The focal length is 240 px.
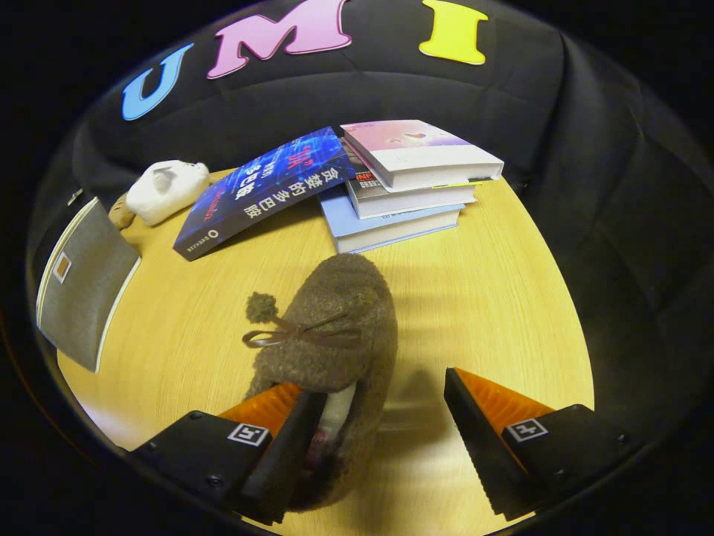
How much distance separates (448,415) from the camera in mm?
149

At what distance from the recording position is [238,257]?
302 millimetres

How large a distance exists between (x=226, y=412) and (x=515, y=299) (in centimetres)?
26.5

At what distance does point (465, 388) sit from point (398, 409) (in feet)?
0.269

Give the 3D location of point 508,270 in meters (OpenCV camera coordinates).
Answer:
(0.171, 0.002, 0.240)

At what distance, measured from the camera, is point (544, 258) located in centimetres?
24.4

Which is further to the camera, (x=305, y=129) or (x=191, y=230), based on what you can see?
(x=305, y=129)

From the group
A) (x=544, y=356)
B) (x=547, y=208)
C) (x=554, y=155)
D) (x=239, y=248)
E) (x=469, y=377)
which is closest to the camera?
(x=469, y=377)

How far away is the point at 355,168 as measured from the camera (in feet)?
0.966

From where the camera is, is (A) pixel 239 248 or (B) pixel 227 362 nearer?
(B) pixel 227 362

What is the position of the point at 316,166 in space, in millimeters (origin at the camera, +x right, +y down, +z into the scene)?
(-49, -133, 255)

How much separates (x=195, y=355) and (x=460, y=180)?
38.4cm

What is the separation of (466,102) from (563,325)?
0.608 metres

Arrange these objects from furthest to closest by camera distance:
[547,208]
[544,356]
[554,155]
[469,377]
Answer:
[547,208]
[554,155]
[544,356]
[469,377]

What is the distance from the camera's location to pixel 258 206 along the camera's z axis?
0.277 meters

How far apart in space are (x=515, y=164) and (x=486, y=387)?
77.7 cm

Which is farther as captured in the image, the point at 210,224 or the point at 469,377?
the point at 210,224

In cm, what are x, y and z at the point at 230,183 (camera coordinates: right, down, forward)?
(-20.4, -15.3, 33.0)

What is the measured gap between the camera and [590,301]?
481mm

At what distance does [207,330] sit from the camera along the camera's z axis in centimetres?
22.6

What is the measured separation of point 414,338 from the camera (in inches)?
7.98

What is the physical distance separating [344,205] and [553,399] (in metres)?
0.334

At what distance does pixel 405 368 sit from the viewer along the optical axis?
0.602 feet
